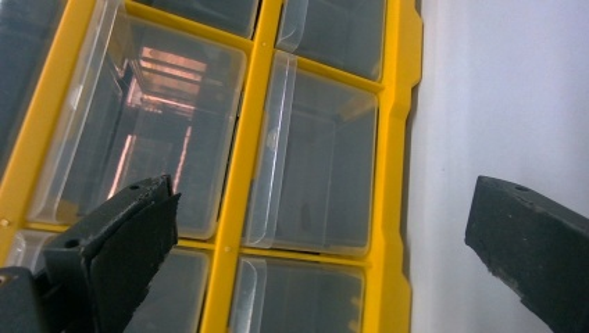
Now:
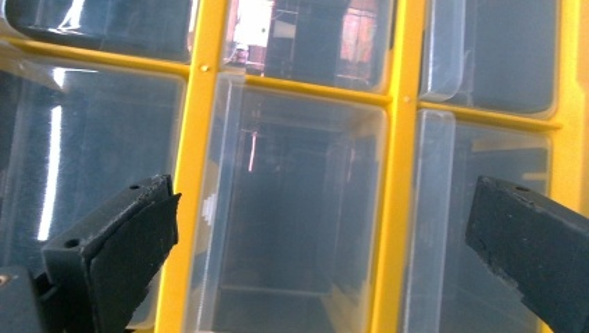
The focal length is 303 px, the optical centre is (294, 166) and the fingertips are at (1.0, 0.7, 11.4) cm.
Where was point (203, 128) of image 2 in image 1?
out of view
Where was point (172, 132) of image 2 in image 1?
out of view
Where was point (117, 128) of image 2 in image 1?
out of view
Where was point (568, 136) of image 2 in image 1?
[375, 276]
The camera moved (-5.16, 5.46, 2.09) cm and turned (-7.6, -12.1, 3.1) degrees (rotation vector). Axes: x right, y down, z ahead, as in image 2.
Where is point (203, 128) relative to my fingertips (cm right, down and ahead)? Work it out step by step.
Match in image 1: out of view, so can't triangulate
Estimated depth ~ 13.2 cm
Right of the camera = (x - centre x) * depth / focal length = (203 - 294) * 13.2 / 303 = -4.0 cm
Down from the camera = (y - centre y) * depth / focal length = (128 - 166) * 13.2 / 303 = -1.7 cm
From the fingertips = (right, down, depth) - fingertips = (-4.0, -1.7, 13.2) - (1.0, 0.7, 11.4) = (-5.0, -2.4, 1.8) cm
If I closed now, would that point be between the fingertips? no
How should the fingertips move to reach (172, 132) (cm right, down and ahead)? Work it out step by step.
Match in image 1: out of view, so can't triangulate
Estimated depth ~ 14.0 cm
Right of the camera = (x - centre x) * depth / focal length = (172 - 294) * 14.0 / 303 = -5.6 cm
Down from the camera = (y - centre y) * depth / focal length = (132 - 166) * 14.0 / 303 = -1.6 cm
From the fingertips = (right, down, depth) - fingertips = (-5.6, -1.6, 14.0) - (1.0, 0.7, 11.4) = (-6.6, -2.3, 2.6) cm
If I closed now, would that point be between the fingertips? no
